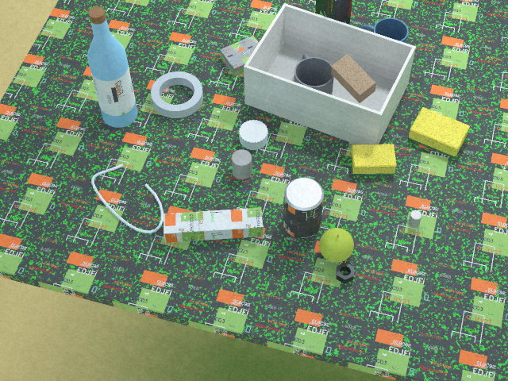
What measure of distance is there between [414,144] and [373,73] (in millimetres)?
206

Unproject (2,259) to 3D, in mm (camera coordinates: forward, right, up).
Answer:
(1641, -483, -132)

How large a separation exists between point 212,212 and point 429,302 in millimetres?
443

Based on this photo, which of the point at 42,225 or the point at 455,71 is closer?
the point at 42,225

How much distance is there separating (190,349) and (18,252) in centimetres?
79.6

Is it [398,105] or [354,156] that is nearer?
[354,156]

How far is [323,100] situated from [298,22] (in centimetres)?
24.0

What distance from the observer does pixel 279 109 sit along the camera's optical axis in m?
1.806

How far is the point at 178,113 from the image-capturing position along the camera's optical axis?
5.945ft

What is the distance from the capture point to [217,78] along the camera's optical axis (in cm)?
188.5

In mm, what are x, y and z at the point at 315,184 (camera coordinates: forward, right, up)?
(1594, 115, 11)

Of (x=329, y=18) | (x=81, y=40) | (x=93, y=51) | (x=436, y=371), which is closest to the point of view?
(x=436, y=371)

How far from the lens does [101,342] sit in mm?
2339

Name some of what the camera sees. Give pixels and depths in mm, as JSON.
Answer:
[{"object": "bottle", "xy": [110, 73], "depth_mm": 1672}, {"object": "box", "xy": [213, 225], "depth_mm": 1636}]

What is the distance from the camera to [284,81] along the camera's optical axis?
1.723 m

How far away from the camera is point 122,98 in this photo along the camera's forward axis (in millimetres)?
1742

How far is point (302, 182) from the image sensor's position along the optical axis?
5.239 feet

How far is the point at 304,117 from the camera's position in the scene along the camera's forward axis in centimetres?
178.7
